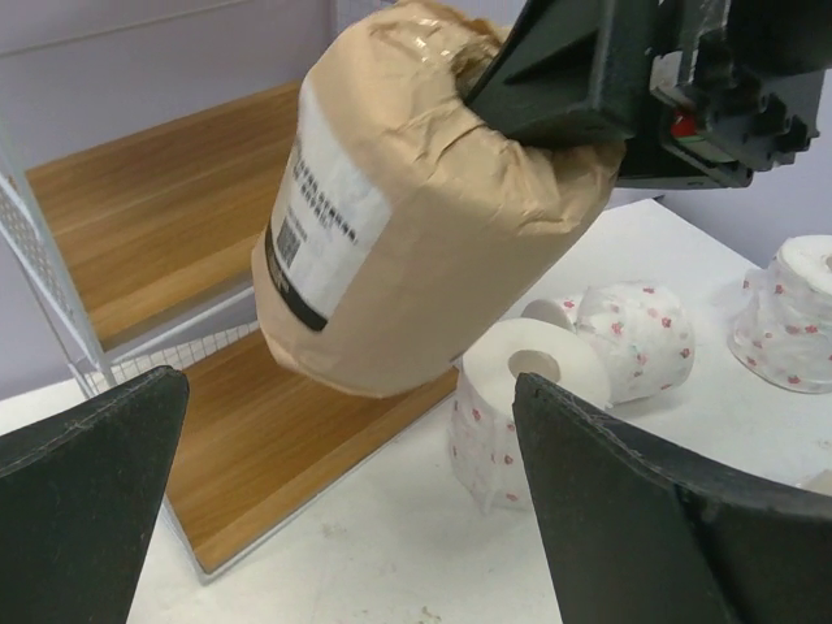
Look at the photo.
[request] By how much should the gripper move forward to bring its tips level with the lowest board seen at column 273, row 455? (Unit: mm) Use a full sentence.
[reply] Counting only the direction the gripper points, the lowest board seen at column 273, row 455 is ahead of the jaw tips by 134 mm.
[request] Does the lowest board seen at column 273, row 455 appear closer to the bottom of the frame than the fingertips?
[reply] Yes.
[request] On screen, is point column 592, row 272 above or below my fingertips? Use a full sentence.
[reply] Point column 592, row 272 appears above the fingertips in the photo.
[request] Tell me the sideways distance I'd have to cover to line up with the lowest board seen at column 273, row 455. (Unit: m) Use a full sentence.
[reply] The left/right gap between the gripper fingers and the lowest board seen at column 273, row 455 measures 0.076 m left.
